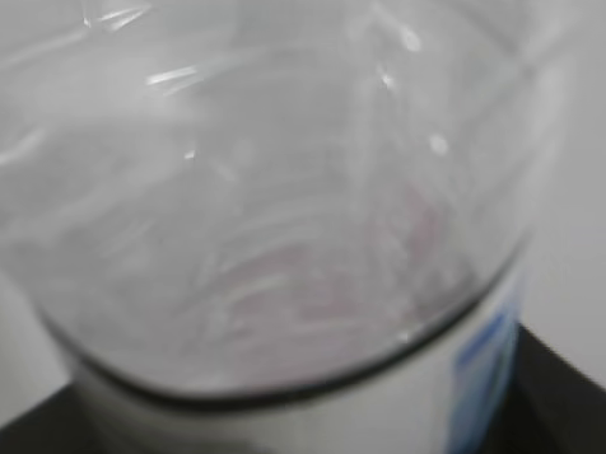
How far off is the spot at pixel column 73, row 438 from the spot at pixel column 46, row 413 in centimetres?
-> 0.7 centimetres
Checking: how far is the spot at pixel column 8, row 401 from my camera right now?
a. 19.4 centimetres b. 47.3 centimetres c. 12.5 centimetres d. 30.3 centimetres
-> a
Can you measure the spot at pixel column 69, row 410 to the spot at pixel column 49, row 276?
a. 8.5 centimetres b. 17.3 centimetres
-> b
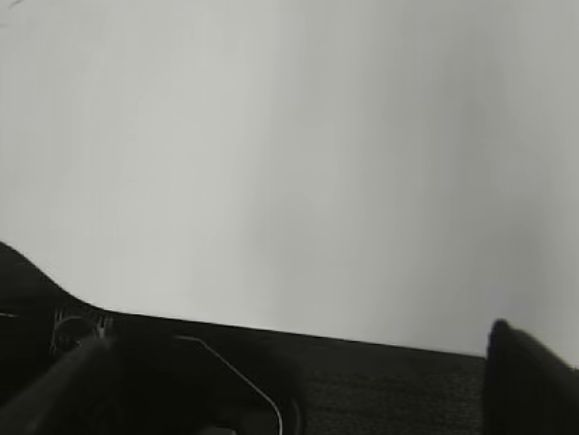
How far off is the spot at pixel column 299, row 371 from the spot at pixel column 453, row 39?
a. 76.2 centimetres b. 152.7 centimetres
-> a
Checking: how far is the spot at pixel column 453, row 39 from my camera right now?
a. 25.2 centimetres b. 64.6 centimetres c. 103.3 centimetres d. 40.4 centimetres
-> a
Can you measure the spot at pixel column 344, row 73 to the spot at pixel column 290, row 27?
a. 5.7 centimetres b. 1.2 centimetres c. 0.6 centimetres d. 2.6 centimetres
-> d
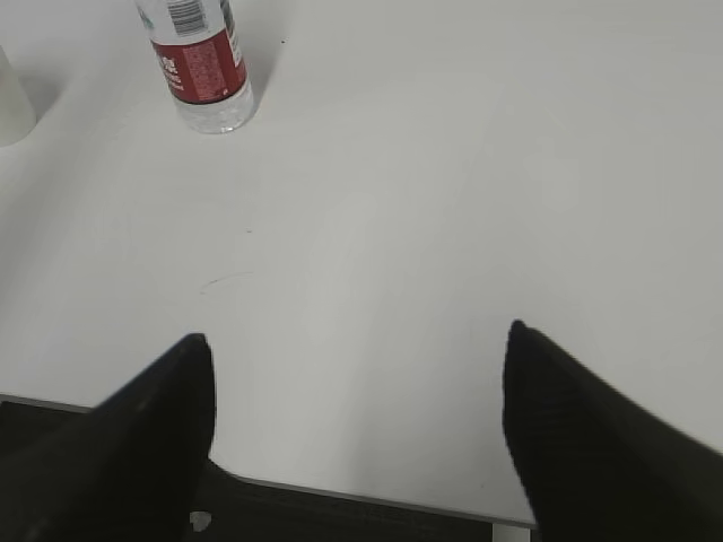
How far off is the spot at pixel column 292, row 385 from the spot at pixel column 647, row 424?
a. 27.0 centimetres b. 16.5 centimetres
-> a
Checking: how far is the spot at pixel column 119, row 235 from my camera right now?
a. 8.8 centimetres b. 18.7 centimetres c. 39.9 centimetres d. 85.0 centimetres
-> c
Can you measure the spot at pixel column 449, row 481 to the spot at pixel column 119, row 235?
a. 27.7 centimetres b. 12.9 centimetres
-> a
